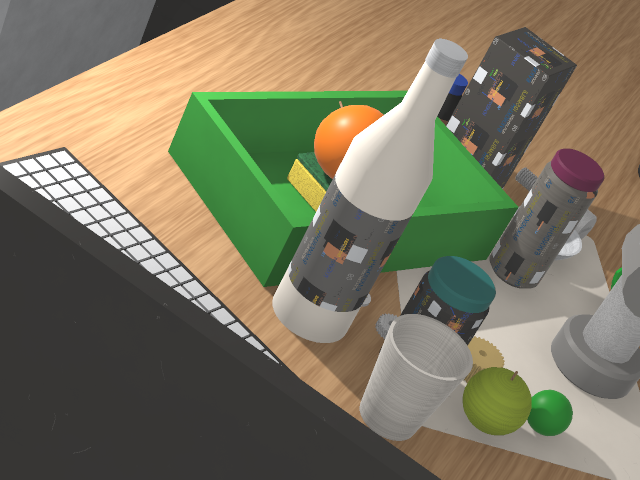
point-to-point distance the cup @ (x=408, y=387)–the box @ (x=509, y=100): 43.4 cm.
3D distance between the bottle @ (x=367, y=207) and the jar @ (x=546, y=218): 30.0 cm.
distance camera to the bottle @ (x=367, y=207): 112.6 cm.
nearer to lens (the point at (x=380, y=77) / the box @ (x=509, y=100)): The box @ (x=509, y=100).
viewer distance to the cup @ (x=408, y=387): 110.7 cm.
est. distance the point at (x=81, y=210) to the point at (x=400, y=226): 29.0 cm.
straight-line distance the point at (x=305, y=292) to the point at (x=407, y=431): 15.3 cm.
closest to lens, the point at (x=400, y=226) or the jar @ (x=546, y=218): The point at (x=400, y=226).
